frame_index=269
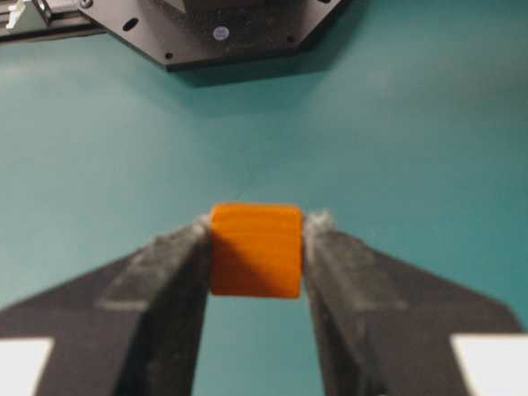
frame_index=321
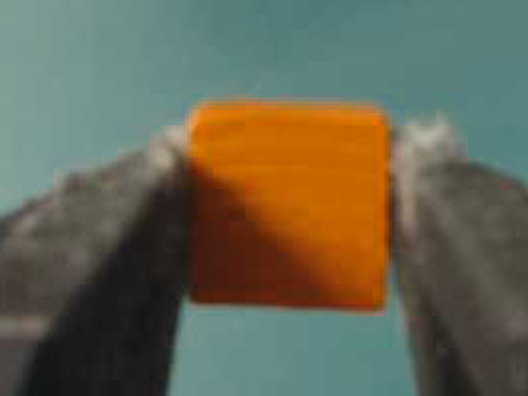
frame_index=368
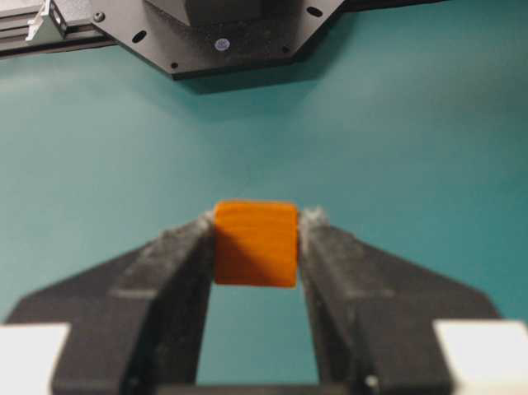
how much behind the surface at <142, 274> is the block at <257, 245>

0.051 m

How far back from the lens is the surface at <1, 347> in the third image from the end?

0.074 m

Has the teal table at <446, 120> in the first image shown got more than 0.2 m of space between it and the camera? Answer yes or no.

yes

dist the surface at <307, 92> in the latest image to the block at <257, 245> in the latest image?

0.216 m

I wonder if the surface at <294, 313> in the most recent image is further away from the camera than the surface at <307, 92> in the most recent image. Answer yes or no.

no

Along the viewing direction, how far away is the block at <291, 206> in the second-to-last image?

0.147 m

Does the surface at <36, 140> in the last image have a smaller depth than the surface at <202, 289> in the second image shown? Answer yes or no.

no

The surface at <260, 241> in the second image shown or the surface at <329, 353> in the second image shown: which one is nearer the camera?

the surface at <260, 241> in the second image shown

